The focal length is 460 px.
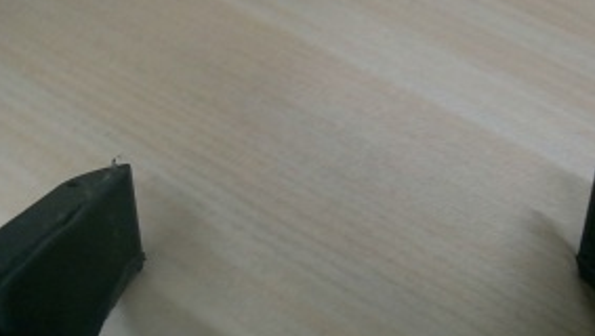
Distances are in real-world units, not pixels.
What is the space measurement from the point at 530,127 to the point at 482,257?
0.115ft

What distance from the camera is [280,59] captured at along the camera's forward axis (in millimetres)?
118

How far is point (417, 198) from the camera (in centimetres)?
10.3

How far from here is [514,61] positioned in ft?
0.375

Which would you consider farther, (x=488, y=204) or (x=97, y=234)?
(x=488, y=204)

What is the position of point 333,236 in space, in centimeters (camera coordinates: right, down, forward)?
(0.8, 1.5, 10.0)

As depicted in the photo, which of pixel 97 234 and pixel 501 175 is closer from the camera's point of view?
pixel 97 234

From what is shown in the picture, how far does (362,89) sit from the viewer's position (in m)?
0.114

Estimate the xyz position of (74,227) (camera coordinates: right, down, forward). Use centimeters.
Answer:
(-3.1, 0.8, 6.6)

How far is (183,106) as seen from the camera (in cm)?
11.4

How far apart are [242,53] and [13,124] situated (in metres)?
0.059

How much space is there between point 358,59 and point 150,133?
55mm

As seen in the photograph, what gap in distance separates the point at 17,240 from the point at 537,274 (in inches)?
3.71

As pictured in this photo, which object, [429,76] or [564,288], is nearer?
[564,288]

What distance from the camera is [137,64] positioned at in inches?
4.70

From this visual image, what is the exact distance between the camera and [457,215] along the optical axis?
101mm

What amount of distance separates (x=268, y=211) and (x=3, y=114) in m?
0.071

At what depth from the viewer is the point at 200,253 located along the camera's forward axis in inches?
3.96

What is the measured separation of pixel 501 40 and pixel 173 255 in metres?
0.097

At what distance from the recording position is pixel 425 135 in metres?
0.108

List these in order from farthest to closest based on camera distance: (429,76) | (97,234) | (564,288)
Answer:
1. (429,76)
2. (564,288)
3. (97,234)

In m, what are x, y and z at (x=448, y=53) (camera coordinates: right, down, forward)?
(0.039, -0.030, 0.116)

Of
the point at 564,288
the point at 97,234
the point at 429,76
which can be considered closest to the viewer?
the point at 97,234
